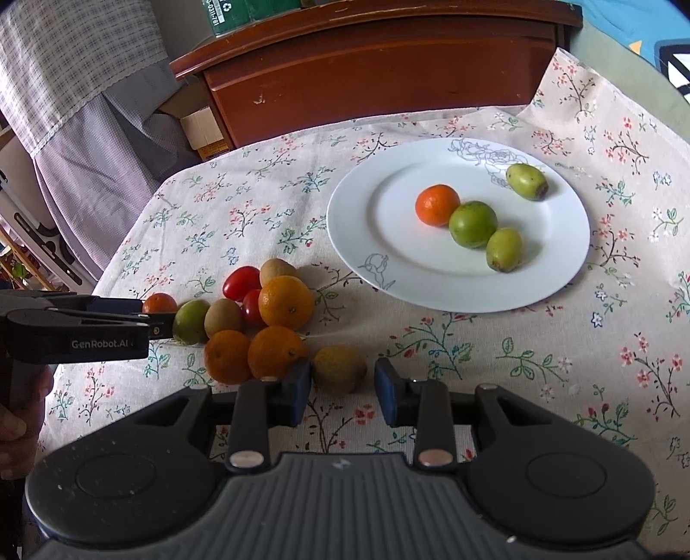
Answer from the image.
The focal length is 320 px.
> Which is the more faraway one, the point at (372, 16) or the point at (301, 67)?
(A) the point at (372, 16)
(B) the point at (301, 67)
(B) the point at (301, 67)
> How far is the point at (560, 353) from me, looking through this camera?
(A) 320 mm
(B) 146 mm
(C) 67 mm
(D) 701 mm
(B) 146 mm
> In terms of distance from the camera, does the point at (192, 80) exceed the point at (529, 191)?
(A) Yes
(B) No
(A) Yes
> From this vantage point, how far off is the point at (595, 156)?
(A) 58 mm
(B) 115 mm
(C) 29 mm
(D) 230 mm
(D) 230 mm
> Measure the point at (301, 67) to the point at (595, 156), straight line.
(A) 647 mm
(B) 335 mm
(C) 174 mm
(B) 335 mm
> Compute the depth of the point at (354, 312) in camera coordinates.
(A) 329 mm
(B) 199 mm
(B) 199 mm
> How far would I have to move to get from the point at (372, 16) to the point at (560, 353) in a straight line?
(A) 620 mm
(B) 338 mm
(B) 338 mm
